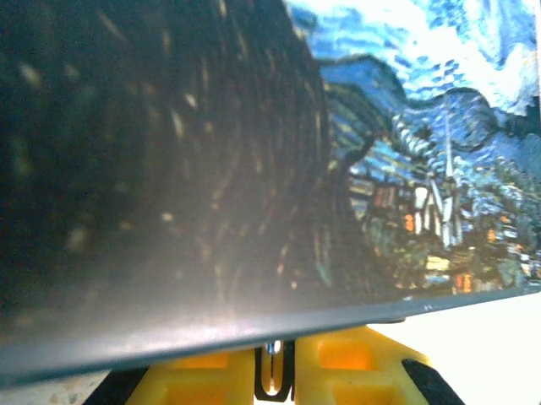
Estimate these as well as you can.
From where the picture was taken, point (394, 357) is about 6.3 cm away.
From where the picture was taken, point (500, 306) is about 27.4 cm away.
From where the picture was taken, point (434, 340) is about 20.1 cm away.
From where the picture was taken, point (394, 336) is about 17.6 cm away.
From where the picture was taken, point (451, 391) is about 5.3 cm away.
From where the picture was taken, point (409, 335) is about 18.5 cm away.
